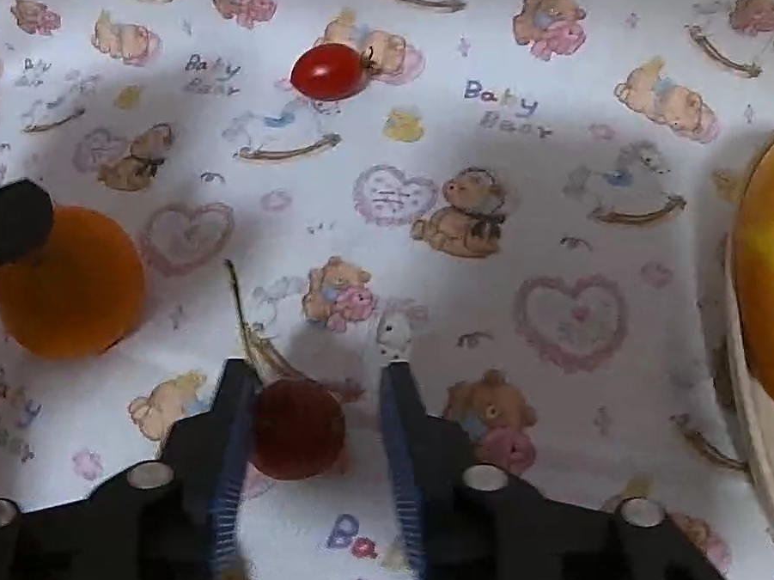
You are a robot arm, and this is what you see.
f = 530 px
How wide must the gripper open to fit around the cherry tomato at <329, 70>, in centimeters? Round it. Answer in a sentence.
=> To fit around the cherry tomato at <329, 70>, the fingers should spread 3 centimeters.
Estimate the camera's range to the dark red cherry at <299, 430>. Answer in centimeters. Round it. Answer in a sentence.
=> Seen from the camera, the dark red cherry at <299, 430> lies at a depth of 11 centimeters.
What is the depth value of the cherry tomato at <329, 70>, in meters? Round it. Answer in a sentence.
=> The cherry tomato at <329, 70> has a depth from the camera of 0.20 meters.
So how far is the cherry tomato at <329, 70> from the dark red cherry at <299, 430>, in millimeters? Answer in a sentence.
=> The direct distance between the cherry tomato at <329, 70> and the dark red cherry at <299, 430> works out to 139 millimeters.
